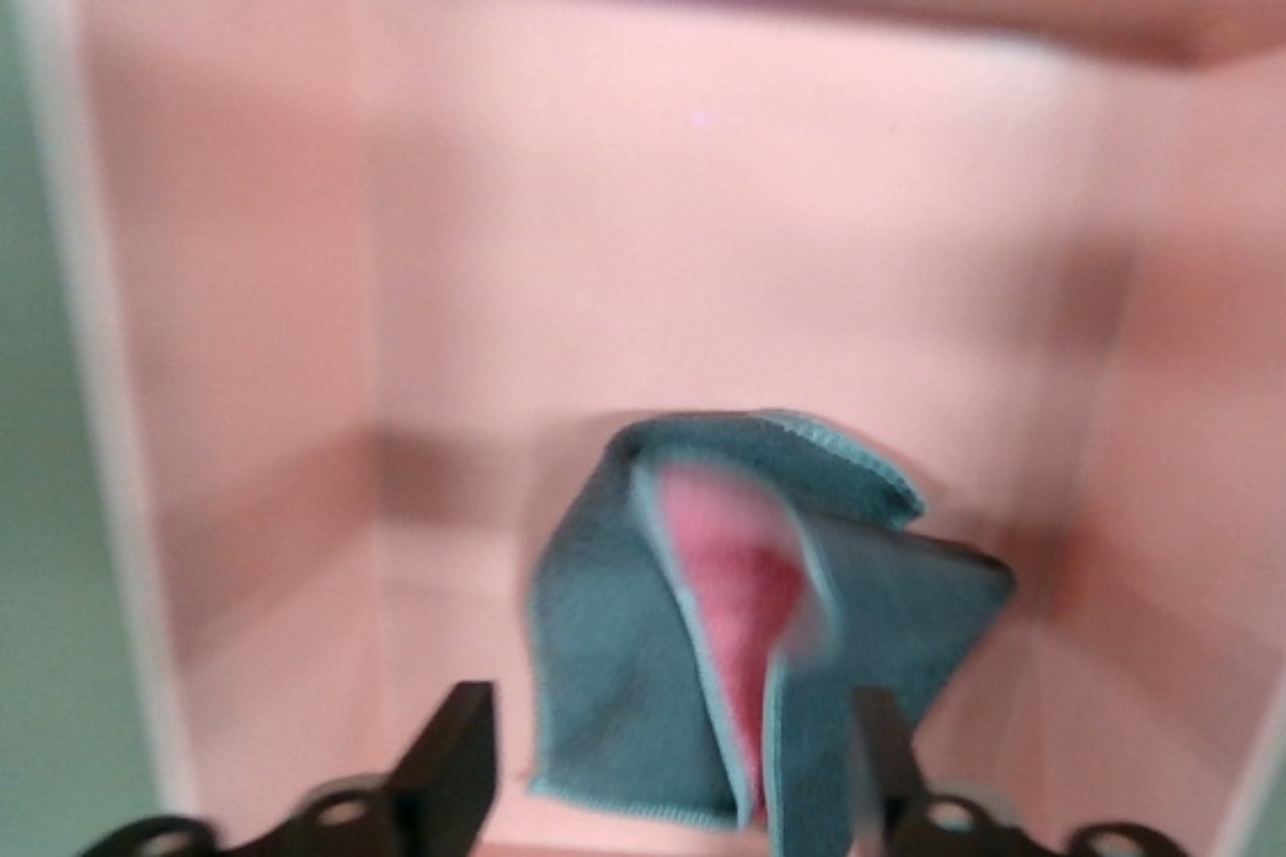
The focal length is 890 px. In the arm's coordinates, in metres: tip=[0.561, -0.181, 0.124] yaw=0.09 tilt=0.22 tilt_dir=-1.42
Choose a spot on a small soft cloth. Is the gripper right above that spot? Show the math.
Small soft cloth: pixel (734, 574)
Going straight down, the gripper lands at: (689, 513)
Offset right in the image ≈ 0.013 m
Offset up in the image ≈ -0.017 m
Image right, in the arm's axes = (cos(yaw), sin(yaw)) = (cos(0.09), sin(0.09)) = (0.996, 0.090)
Image up, in the arm's axes = (-sin(yaw), cos(yaw)) = (-0.090, 0.996)
Move = offset right * image right + offset up * image up = 0.013 * (0.996, 0.090) + (-0.017) * (-0.090, 0.996) = (0.014, -0.016) m
New position = tip + move = (0.561, -0.181) + (0.014, -0.016) = (0.575, -0.197) m
Length of the move = sqrt(0.014^2 + (-0.016)^2) = 0.021 m
Lined up (within 0.02 m)? 0.021 >= 0.02, so no
